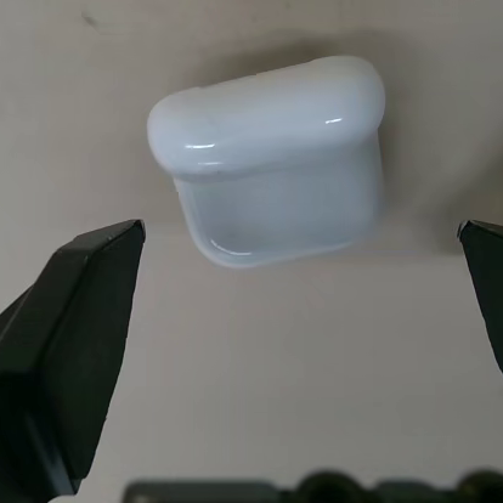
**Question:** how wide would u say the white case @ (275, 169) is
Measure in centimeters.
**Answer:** 4.4cm

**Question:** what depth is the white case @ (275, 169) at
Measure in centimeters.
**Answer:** 9.7cm

